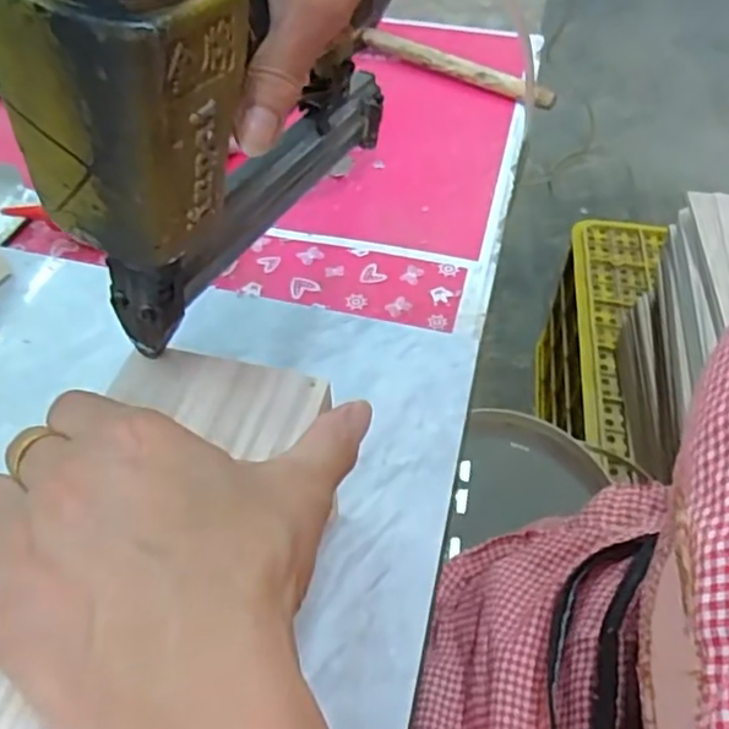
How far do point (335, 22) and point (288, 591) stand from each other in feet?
0.622

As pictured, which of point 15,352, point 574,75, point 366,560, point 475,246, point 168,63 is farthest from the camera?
point 574,75

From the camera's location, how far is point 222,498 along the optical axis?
0.220 metres

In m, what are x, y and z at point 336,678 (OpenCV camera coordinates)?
(-0.013, 0.144, 0.337)

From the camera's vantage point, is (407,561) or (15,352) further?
(15,352)

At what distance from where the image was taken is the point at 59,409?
26.7 cm

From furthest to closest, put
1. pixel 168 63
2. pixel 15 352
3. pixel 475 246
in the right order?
pixel 475 246 → pixel 15 352 → pixel 168 63

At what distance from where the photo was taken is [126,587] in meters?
0.195

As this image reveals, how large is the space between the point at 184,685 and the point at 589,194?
1.756 metres

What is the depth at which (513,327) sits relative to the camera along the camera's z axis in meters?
1.371

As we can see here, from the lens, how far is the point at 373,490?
1.307ft

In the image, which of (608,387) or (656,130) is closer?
(608,387)

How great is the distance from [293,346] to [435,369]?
95 millimetres

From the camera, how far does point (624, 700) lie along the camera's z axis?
11.51 inches

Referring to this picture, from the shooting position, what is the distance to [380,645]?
0.346 meters

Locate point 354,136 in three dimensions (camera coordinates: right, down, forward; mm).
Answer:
(-6, -130, 389)

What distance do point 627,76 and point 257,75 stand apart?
6.471 feet

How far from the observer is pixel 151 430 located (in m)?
0.241

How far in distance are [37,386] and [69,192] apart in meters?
0.261

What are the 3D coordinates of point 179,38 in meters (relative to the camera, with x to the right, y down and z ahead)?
(-0.050, -0.088, 0.184)

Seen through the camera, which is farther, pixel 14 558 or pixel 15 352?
pixel 15 352

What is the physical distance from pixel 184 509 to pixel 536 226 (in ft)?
5.010

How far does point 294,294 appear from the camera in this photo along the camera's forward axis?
514 mm
